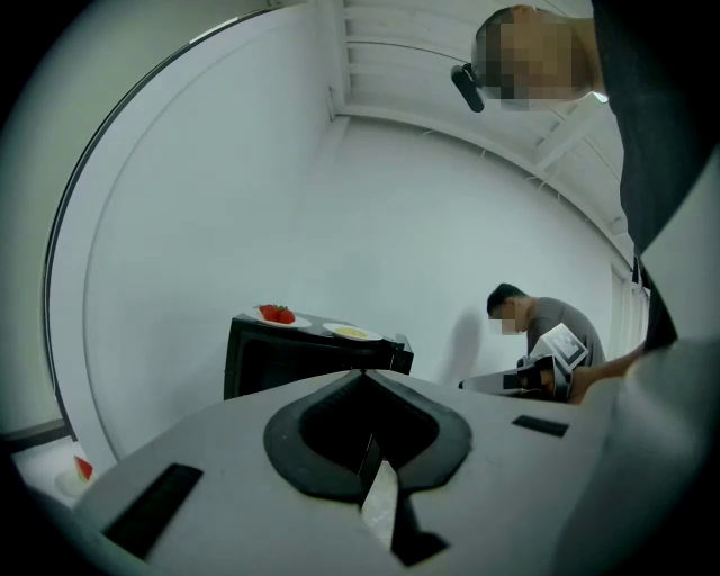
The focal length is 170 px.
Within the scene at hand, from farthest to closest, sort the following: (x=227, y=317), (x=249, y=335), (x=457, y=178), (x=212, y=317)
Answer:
(x=457, y=178)
(x=227, y=317)
(x=212, y=317)
(x=249, y=335)

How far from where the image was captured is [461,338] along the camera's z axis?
1.02m

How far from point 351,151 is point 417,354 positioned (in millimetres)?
1607

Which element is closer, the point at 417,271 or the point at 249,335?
the point at 249,335

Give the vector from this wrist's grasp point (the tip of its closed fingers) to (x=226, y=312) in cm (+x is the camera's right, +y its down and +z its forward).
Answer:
(-59.5, 5.5, 51.9)

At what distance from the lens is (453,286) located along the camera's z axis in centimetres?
105.5

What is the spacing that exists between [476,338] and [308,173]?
1.69 m

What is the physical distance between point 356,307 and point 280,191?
0.83 meters

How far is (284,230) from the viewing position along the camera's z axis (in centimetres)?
98.4

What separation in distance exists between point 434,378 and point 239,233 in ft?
4.52

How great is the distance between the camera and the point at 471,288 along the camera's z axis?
3.456 ft

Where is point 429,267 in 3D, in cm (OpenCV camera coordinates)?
(44.9, -13.4, 106.6)

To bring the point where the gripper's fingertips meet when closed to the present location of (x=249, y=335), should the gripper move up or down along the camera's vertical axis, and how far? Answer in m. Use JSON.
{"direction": "down", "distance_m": 0.039}

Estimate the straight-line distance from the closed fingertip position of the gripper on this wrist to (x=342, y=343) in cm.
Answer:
27.7

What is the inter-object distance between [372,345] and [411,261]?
0.79m

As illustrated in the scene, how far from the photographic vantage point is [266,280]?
89.7 centimetres

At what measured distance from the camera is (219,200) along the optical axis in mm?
503

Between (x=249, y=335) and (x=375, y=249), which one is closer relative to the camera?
(x=249, y=335)

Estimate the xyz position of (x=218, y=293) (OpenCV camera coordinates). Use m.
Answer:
(-0.586, 0.023, 0.583)

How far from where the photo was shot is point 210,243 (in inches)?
20.36

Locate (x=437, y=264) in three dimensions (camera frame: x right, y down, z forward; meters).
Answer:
(0.507, -0.151, 1.068)

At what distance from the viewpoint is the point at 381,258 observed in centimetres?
107.1

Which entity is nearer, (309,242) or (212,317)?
(212,317)

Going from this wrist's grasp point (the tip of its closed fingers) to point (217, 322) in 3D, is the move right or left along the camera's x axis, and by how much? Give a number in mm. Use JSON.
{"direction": "left", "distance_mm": 609}

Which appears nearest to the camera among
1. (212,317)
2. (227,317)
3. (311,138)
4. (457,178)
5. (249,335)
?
(249,335)

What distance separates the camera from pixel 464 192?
1126mm

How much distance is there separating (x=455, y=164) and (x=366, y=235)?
1.05m
